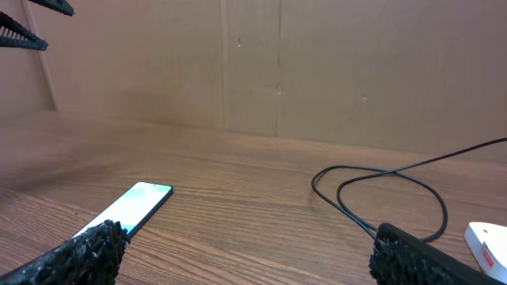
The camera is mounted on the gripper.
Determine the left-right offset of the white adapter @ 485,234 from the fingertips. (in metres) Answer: The TCP must translate sideways to align with the white adapter @ 485,234, by 0.28 metres to the right.
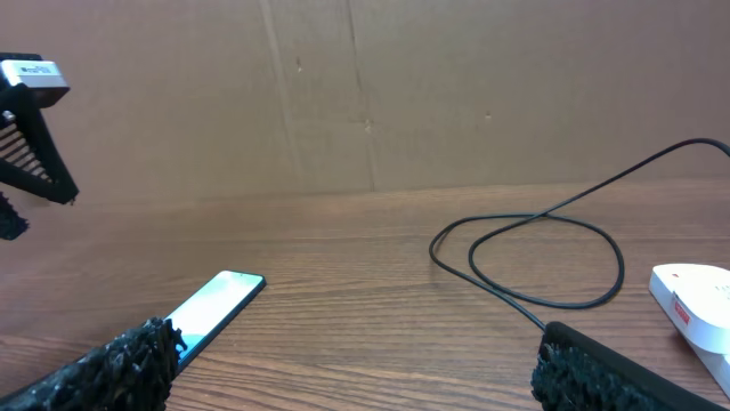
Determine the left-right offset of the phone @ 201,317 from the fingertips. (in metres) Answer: The TCP must translate sideways to align with the phone @ 201,317, by 0.18 metres to the left.
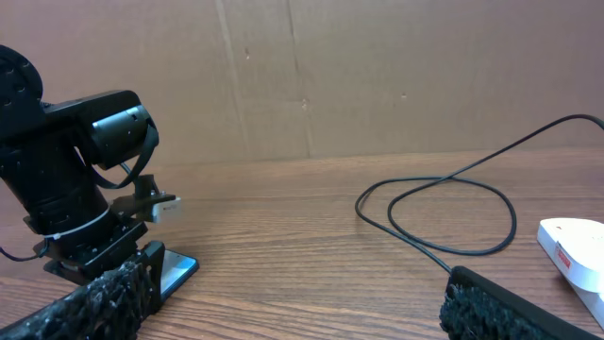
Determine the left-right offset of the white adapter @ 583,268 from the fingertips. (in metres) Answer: The TCP must translate sideways to align with the white adapter @ 583,268, by 0.23 metres to the right.
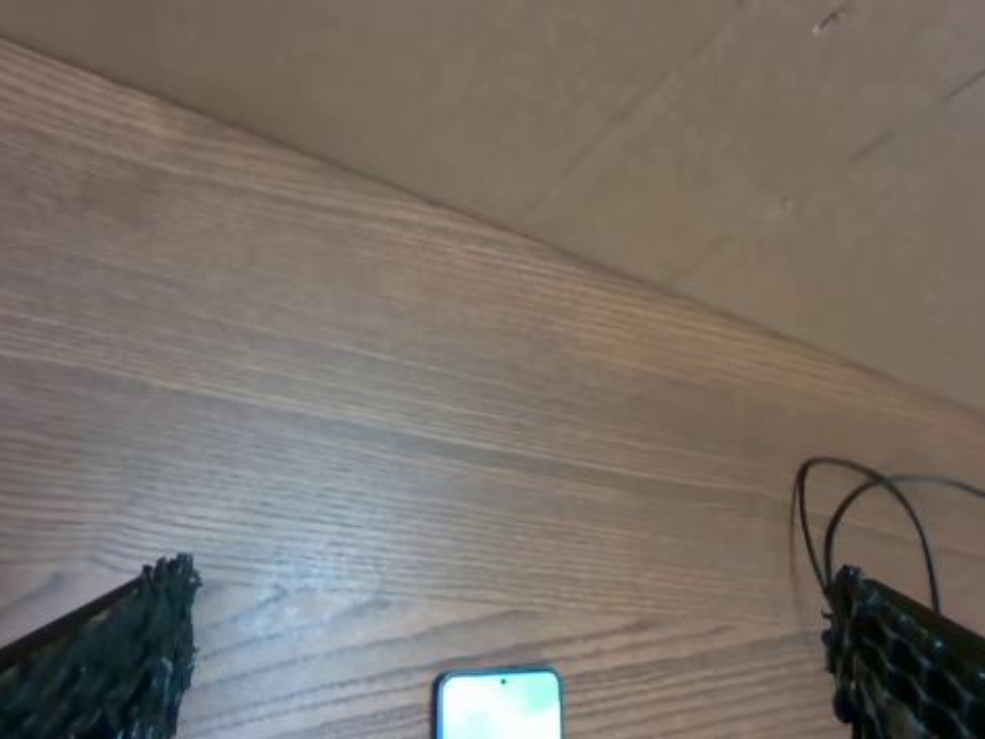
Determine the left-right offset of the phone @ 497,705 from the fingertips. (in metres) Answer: The TCP must translate sideways to align with the phone @ 497,705, by 0.01 metres to the left.
